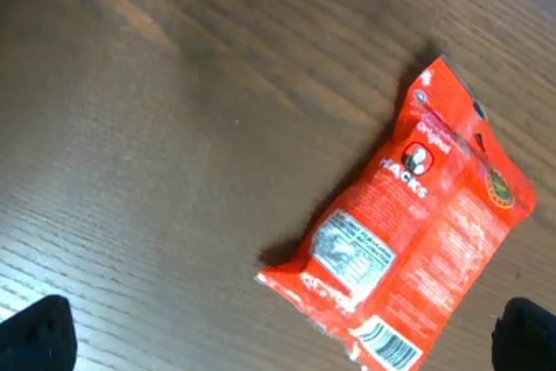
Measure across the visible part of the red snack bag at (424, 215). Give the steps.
Physical span ≈ 16.0 cm
Edges: (329, 334), (492, 133)
Span in the image = √((492 − 329)² + (334 − 133)²) = 259 px
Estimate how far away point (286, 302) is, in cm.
31.2
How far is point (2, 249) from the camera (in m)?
0.276
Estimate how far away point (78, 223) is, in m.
0.285
